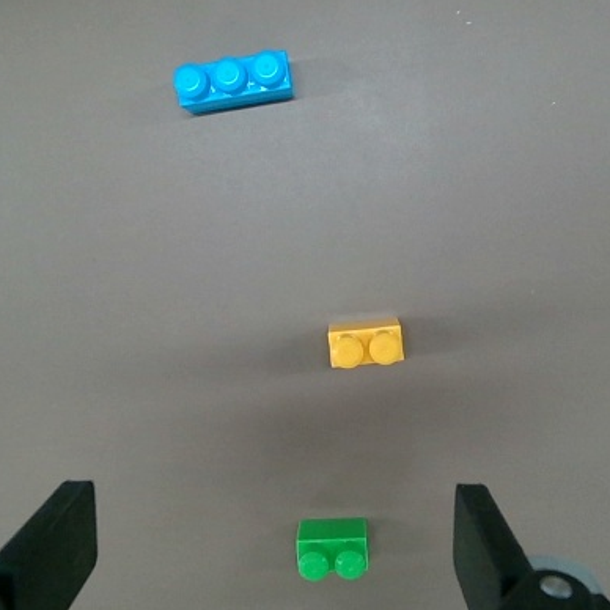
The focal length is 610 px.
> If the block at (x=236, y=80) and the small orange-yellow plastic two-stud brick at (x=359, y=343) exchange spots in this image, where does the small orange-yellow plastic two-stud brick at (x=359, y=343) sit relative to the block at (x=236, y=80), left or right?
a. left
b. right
a.
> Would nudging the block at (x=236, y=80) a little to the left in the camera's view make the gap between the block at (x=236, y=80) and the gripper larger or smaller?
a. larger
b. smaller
a.
